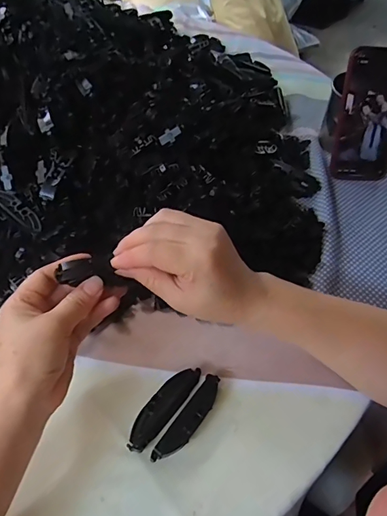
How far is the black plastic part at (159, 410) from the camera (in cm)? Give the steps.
Edges: (197, 368), (129, 450)
True span ≈ 8.7 cm
Span in pixels = √((197 − 129)² + (450 − 368)²) = 107 px
Focal length ≈ 420 px
Distance from the camera = focal length × true span ÷ span in pixels = 420 × 8.7 ÷ 107 = 34.1 cm
